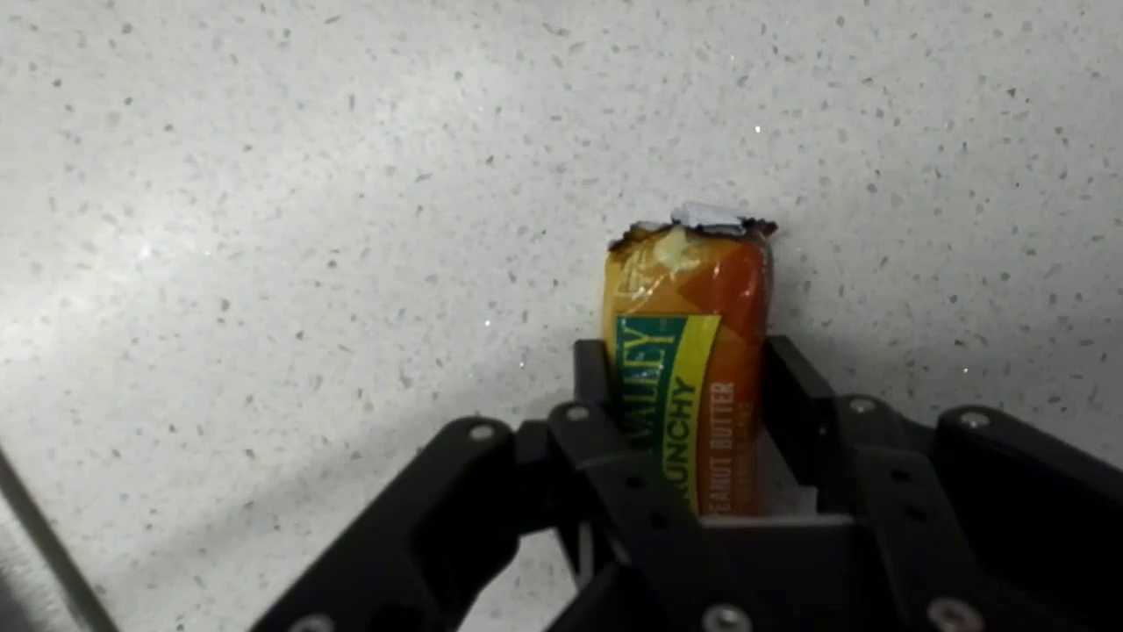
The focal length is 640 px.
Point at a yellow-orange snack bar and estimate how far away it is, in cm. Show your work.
Position in the image: (690, 290)
Edges: (608, 359), (761, 369)
Size in pixels = √((761 - 608)² + (369 - 359)²) = 153 px
Actual size ≈ 3.7 cm
Depth = focal length · actual size / size in pixels = 640 · 3.7 / 153 = 15.5 cm
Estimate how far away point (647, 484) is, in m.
0.097
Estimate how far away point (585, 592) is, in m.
0.086
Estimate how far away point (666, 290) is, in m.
0.151
